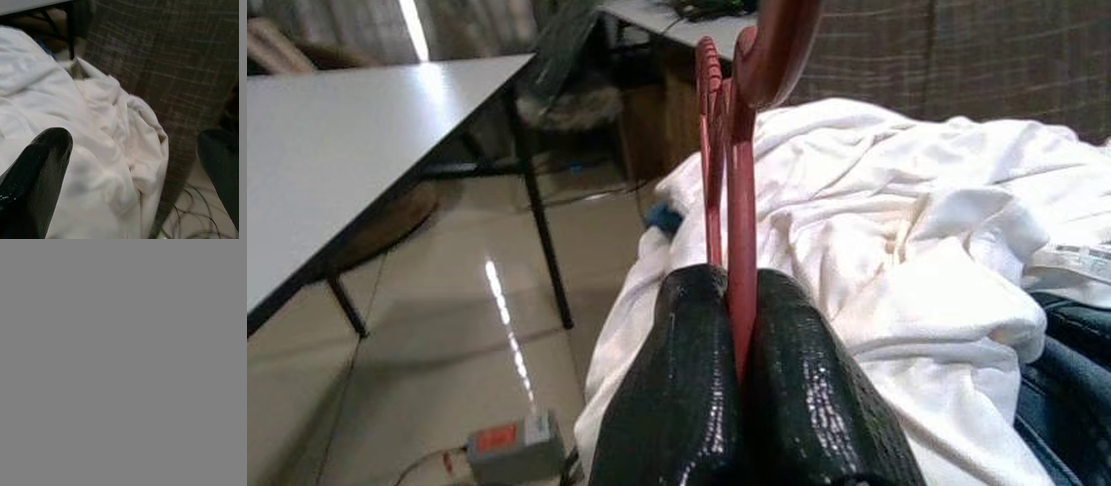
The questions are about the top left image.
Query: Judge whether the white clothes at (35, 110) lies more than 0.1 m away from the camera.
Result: yes
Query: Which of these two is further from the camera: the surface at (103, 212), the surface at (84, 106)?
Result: the surface at (84, 106)
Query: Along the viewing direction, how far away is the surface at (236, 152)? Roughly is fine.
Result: about 0.07 m
